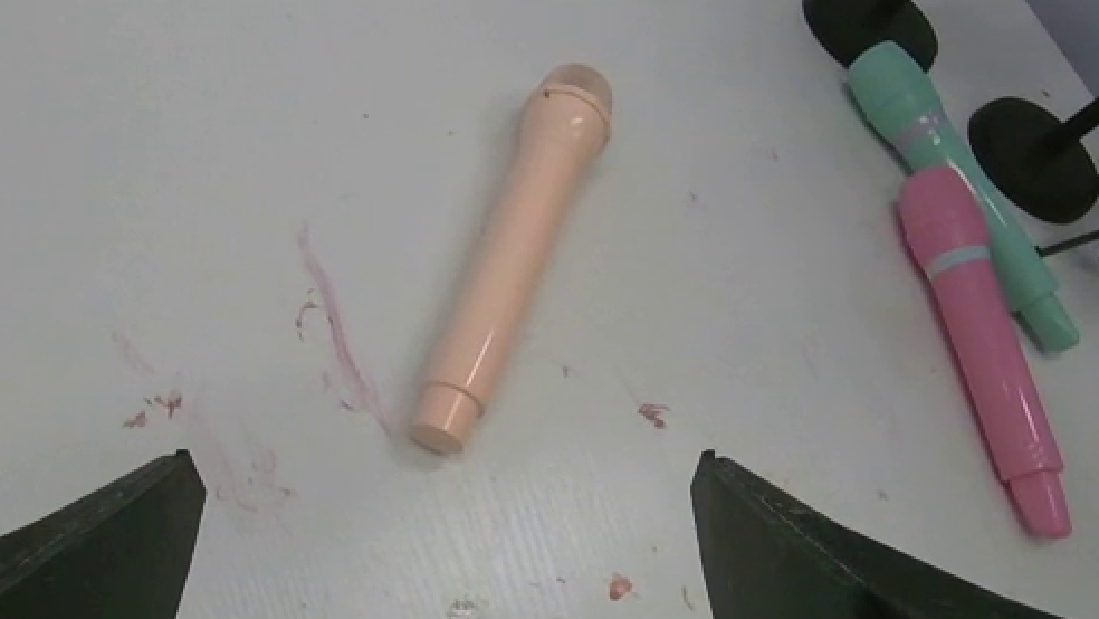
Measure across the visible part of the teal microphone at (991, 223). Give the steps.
Physical size ≈ 23.3 cm
Opposite edges: (865, 54), (1077, 339)
Apparent size = √((1077 - 865)² + (339 - 54)²) = 355 px
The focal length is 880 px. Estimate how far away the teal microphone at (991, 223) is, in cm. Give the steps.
Distance = focal length × physical size / apparent size = 880 × 23.3 / 355 = 57.8 cm
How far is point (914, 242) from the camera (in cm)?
55.6
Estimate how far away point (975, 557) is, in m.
0.472
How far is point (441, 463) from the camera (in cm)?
39.2
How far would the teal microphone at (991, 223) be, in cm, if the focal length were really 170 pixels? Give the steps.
Distance = focal length × physical size / apparent size = 170 × 23.3 / 355 = 11.2 cm
